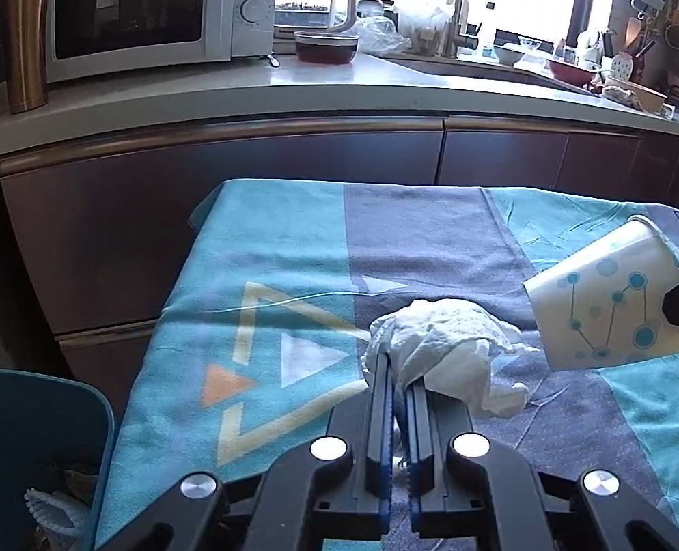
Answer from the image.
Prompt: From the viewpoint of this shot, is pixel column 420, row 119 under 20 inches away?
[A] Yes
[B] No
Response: B

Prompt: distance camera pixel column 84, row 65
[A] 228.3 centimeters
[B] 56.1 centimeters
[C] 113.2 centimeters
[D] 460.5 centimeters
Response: B

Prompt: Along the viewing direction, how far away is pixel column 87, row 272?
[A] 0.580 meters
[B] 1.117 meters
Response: A

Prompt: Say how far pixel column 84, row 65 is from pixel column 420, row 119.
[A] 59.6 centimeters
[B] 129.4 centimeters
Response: A

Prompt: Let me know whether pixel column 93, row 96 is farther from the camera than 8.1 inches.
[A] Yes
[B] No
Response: A

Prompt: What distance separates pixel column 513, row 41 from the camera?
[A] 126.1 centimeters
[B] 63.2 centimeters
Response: A

